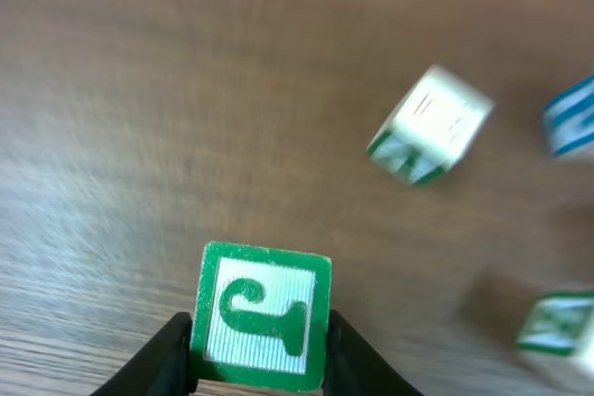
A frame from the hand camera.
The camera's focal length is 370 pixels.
Query: tool tip to the green-edged cube near (263, 285), in tool frame
Give it in mm.
Result: Right by 2mm, then up by 14mm, then forward by 2mm.
Query: how much do i slide the jaws over and up or down so they're lined up on the blue-sided cube near (579, 112)
Give it in mm.
Result: Right by 149mm, then up by 36mm.
Query: In the direction the fingers point, how far is the blue-sided cube near (579, 112) ahead of the jaws, in mm?
Result: 97mm.
